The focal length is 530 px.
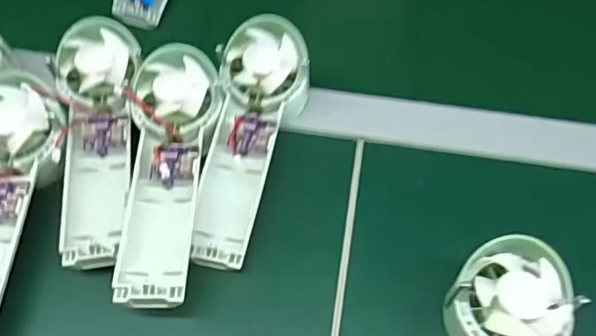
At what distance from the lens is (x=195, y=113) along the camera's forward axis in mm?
357

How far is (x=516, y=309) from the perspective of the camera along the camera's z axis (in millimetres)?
275

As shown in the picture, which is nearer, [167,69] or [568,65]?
[167,69]

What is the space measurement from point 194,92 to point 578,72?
2.011 metres

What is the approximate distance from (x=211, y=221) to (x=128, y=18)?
219 millimetres

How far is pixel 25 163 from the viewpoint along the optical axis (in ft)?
1.152

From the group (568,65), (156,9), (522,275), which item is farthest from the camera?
(568,65)

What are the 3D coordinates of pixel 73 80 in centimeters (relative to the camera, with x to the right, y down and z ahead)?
(-16.3, -6.3, 38.2)

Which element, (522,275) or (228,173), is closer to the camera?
(522,275)

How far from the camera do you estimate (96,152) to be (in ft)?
1.182

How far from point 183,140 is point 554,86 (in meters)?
2.193

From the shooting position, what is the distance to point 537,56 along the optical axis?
209.8cm

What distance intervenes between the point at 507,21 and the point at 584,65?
1.157 feet

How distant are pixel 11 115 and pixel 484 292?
1.012ft

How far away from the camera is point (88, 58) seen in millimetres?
373

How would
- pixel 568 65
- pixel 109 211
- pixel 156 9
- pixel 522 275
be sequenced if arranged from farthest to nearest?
pixel 568 65 > pixel 156 9 > pixel 109 211 > pixel 522 275

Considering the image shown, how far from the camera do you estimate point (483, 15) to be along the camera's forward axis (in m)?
2.230

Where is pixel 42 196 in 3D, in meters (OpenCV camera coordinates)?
(-0.174, 0.019, 0.359)

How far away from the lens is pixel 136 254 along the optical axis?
1.046 ft

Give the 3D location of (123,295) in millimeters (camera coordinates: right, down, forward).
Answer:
(-100, 73, 300)

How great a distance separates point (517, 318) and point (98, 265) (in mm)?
244

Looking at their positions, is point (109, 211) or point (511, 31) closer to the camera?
point (109, 211)

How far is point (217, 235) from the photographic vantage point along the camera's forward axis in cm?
34.5
